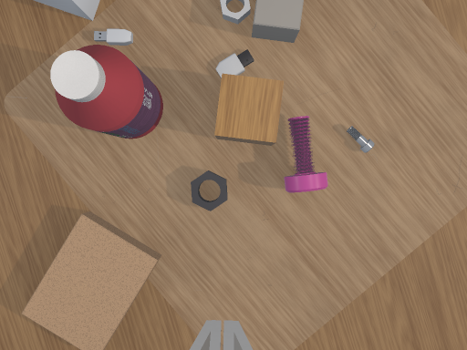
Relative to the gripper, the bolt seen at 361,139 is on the right.
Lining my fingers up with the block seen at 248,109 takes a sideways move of 17 mm right.
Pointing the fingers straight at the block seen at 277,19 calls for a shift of 42 mm right and 102 mm up.
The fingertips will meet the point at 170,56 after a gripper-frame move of 55 mm left, 70 mm up and 314 mm forward.
